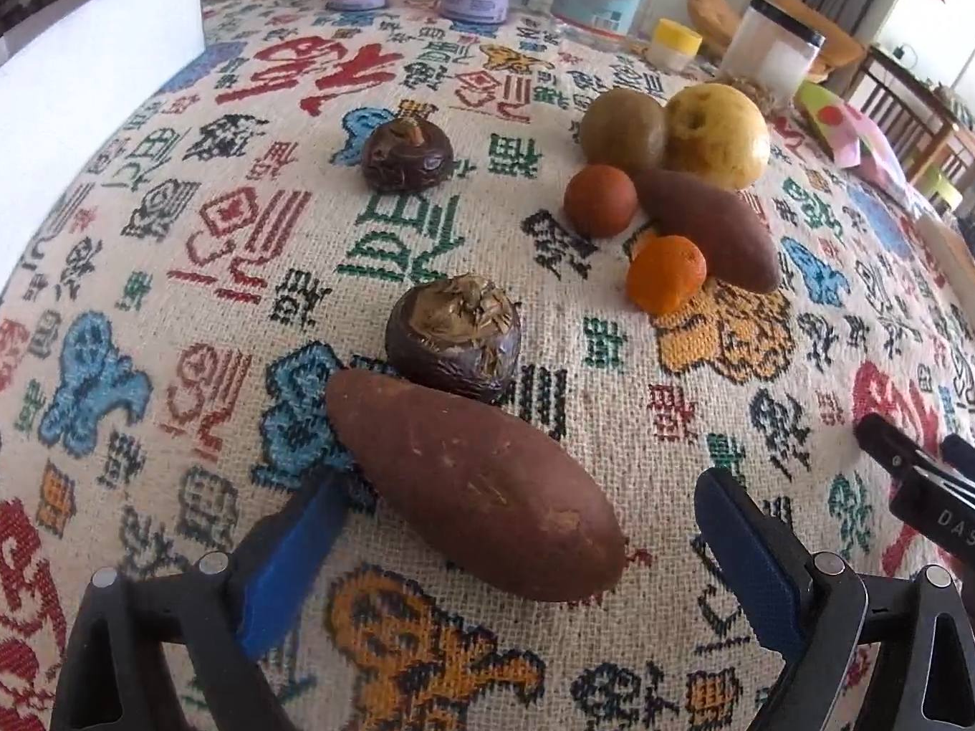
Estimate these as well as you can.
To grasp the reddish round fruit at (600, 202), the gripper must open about 3.0 centimeters.
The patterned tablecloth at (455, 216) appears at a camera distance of 17.8 centimeters.
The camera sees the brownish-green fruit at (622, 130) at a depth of 19.3 centimeters.
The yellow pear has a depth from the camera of 19.0 centimeters.
